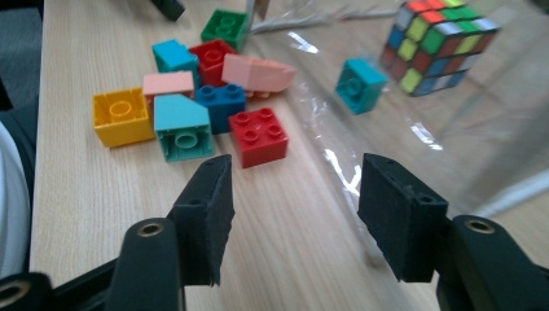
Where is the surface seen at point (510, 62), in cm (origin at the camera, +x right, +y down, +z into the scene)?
(25.3, -10.0, 29.8)

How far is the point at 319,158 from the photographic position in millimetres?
197

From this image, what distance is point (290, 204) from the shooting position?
0.571ft

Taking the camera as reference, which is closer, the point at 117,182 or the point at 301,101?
the point at 117,182

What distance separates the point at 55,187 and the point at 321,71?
0.22 m

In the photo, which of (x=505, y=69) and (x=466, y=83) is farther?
(x=505, y=69)

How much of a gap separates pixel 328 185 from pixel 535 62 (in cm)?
30.0

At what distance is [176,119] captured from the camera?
16.5cm

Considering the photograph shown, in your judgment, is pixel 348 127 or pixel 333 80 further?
pixel 333 80

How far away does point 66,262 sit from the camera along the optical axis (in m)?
0.14

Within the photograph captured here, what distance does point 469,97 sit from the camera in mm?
254

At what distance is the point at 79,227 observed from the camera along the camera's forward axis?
0.15 m

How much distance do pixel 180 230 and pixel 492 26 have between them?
27.1cm

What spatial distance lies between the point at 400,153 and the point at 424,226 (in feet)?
0.48

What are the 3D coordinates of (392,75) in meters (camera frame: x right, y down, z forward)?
(0.111, -0.075, 0.261)

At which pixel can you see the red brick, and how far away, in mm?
[260,135], 181 mm

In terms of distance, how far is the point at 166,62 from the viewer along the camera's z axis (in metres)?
0.20

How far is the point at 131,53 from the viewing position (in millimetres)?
249
